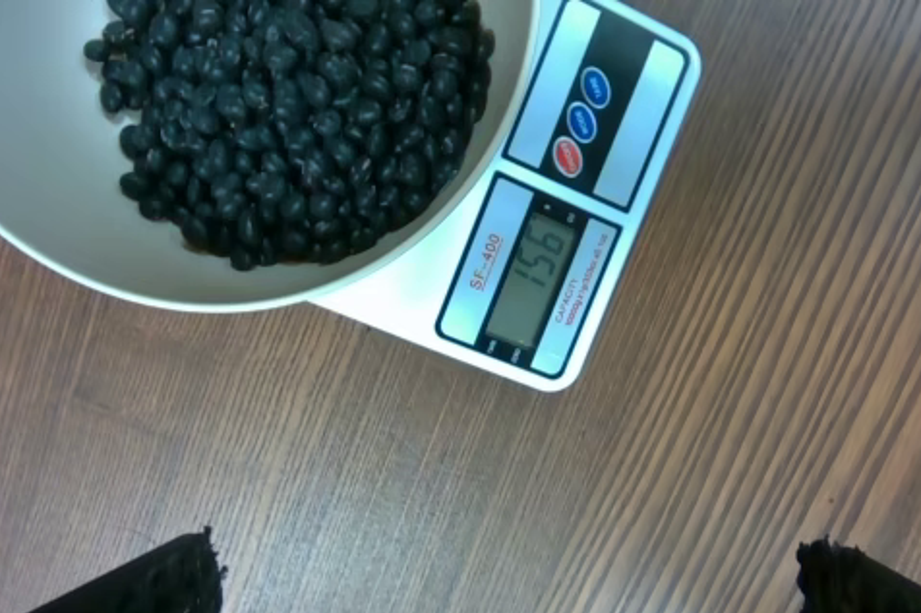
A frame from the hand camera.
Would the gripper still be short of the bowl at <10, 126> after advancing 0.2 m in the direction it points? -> no
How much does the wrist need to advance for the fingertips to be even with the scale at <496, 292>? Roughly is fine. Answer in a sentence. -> In the gripper's forward direction, the gap from the tips to the scale at <496, 292> measures 0.16 m.
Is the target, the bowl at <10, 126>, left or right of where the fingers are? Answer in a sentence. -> In the photo, the bowl at <10, 126> is found to the left of the gripper.
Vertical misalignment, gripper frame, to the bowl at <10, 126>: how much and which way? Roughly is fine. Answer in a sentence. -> From the hand camera's perspective, the bowl at <10, 126> is offset from the gripper centerline by 0.05 m up.
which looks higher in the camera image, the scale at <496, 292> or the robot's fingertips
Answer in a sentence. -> The scale at <496, 292> is higher in the camera image.
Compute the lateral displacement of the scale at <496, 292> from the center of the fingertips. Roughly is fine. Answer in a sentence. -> Seen from the wrist camera, the scale at <496, 292> is offset from the fingertips by 0.01 m left.
